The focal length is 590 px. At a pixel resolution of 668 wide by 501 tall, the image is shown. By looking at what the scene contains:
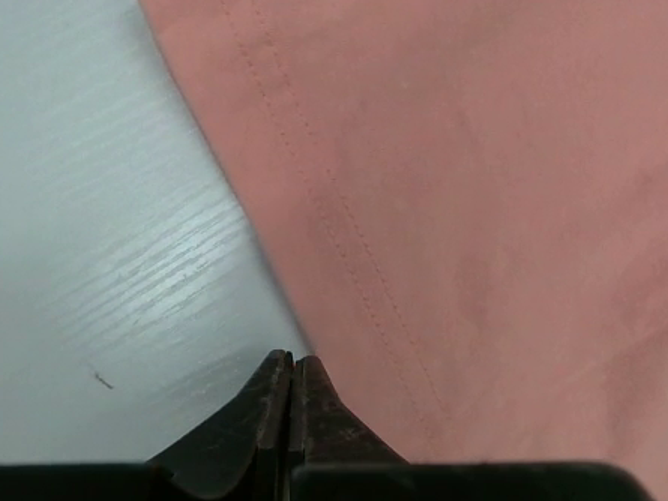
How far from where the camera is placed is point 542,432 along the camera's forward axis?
0.166m

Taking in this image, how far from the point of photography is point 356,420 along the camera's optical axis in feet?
0.314

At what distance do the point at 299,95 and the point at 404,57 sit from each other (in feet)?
0.094

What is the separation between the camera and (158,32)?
0.150 m

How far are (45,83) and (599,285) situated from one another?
0.515 ft

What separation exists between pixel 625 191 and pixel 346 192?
0.247ft

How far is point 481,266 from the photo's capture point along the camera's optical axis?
0.529ft

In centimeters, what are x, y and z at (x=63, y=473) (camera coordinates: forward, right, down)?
(3.3, -1.6, 1.3)

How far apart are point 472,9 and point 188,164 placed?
0.083 meters

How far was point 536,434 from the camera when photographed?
0.546ft

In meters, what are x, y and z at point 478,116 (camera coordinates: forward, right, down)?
(0.158, 0.038, -0.035)

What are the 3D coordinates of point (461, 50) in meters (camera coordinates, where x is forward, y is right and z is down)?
(0.156, 0.033, -0.051)

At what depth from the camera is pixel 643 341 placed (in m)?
0.165

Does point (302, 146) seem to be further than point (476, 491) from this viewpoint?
Yes

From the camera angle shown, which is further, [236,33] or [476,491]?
[236,33]

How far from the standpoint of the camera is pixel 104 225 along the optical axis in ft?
0.511

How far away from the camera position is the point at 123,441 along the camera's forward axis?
0.161 meters

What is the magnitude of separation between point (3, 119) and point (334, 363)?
10.8 centimetres

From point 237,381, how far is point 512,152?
0.097 metres

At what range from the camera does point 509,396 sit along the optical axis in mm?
165
